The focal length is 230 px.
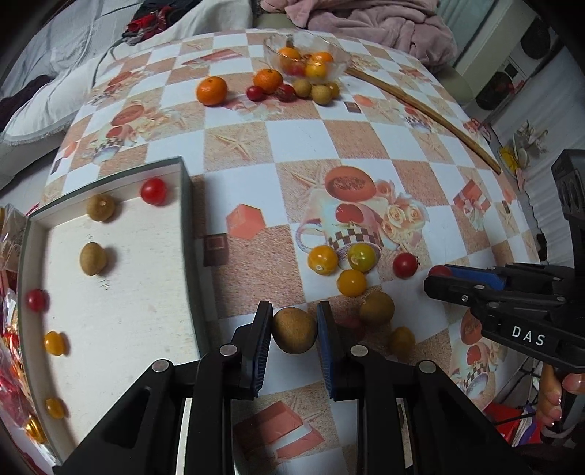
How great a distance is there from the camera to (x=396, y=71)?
326 millimetres

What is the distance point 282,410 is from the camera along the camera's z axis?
0.136 metres

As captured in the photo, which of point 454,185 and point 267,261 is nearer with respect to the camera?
point 267,261

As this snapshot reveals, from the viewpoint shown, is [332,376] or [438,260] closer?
[332,376]

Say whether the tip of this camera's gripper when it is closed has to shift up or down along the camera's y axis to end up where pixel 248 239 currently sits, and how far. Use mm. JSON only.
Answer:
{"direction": "up", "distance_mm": 43}

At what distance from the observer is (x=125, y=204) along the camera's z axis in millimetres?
160

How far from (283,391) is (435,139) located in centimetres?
36.8

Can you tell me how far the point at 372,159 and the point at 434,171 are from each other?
96 mm

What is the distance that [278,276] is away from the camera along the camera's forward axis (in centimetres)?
16.8

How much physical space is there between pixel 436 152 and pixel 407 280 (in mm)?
203

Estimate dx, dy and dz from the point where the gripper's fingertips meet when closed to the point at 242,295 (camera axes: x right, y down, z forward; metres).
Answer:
(-0.037, -0.001, 0.029)

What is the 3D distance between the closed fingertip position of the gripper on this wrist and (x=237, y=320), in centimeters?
4.9

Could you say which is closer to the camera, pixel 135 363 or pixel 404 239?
pixel 135 363

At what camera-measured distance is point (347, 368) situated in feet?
0.241

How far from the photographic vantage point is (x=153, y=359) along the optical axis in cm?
12.6

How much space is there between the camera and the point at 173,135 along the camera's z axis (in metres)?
0.195

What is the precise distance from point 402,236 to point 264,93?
232 mm

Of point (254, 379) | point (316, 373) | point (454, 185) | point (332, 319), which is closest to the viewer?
point (254, 379)

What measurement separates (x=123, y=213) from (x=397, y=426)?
0.751 ft

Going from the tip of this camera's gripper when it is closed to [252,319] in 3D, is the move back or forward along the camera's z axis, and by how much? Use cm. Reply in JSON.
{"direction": "forward", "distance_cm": 2.4}

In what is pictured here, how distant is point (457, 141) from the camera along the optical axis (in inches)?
10.97

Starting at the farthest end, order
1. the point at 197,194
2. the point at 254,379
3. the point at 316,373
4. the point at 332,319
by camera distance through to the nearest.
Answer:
the point at 197,194
the point at 316,373
the point at 332,319
the point at 254,379

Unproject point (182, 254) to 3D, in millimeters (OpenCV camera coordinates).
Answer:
(-67, 3, 123)

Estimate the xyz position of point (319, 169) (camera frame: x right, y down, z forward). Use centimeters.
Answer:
(2.3, -7.6, 20.4)

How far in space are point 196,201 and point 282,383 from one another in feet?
0.529

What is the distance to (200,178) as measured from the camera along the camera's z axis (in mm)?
184

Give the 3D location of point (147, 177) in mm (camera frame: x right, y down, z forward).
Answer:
(-123, -60, 153)
